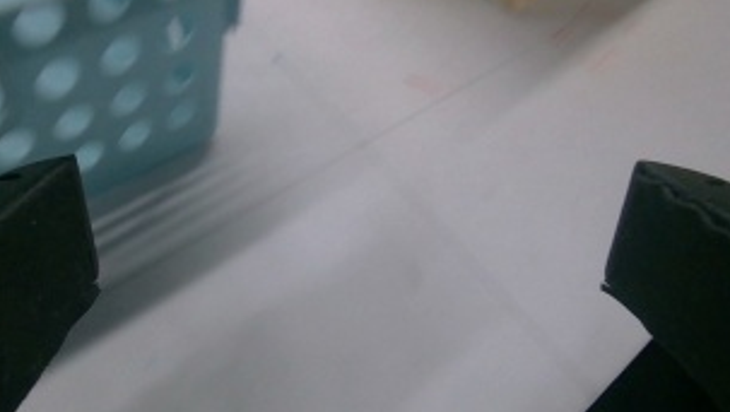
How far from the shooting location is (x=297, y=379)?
0.14 m

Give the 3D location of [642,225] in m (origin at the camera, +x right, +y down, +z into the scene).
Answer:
(0.042, 0.003, 0.083)

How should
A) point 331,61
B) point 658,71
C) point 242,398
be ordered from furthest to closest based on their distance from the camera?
point 658,71 > point 331,61 > point 242,398

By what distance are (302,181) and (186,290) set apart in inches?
2.09

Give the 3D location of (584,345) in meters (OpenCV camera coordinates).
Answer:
(0.068, 0.044, 0.168)

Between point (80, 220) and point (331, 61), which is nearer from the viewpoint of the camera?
point (80, 220)

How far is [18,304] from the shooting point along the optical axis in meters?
0.06

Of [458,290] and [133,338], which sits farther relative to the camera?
[458,290]

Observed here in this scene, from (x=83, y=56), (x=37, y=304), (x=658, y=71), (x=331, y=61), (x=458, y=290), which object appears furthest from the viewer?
(x=658, y=71)

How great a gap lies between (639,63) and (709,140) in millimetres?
46

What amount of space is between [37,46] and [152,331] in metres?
0.08

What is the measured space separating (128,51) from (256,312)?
0.08 meters

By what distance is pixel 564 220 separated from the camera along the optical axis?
0.19 meters

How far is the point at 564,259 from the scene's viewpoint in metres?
0.18

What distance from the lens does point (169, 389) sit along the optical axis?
0.434ft

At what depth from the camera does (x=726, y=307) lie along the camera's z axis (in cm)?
7.0

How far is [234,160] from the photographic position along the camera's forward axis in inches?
6.85

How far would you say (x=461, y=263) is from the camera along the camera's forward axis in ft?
0.57

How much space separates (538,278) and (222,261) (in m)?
0.10

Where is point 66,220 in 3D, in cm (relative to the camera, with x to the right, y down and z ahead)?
(-4.5, 0.2, 7.5)

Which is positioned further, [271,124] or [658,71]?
[658,71]

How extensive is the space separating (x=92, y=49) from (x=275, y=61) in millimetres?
97

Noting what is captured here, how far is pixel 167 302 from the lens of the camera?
14.4 cm
